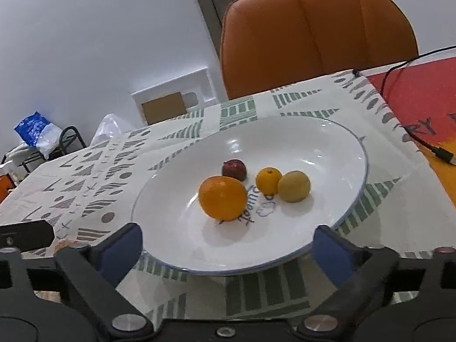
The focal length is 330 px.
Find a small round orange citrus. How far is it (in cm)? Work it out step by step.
Pixel: (222, 196)
Edge pixels: (198, 198), (247, 198)
Size in the image = 247 - 198 = 49 px
Real size ~ 4.2 cm
Depth = focal length * real size / size in the image = 330 * 4.2 / 49 = 28.3 cm
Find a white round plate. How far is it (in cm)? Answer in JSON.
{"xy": [273, 231], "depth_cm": 25.8}
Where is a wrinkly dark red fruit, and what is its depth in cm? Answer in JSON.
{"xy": [234, 168], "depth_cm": 32.8}
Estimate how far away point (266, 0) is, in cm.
74.8
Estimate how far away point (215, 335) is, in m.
0.054
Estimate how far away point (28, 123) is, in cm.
180.5
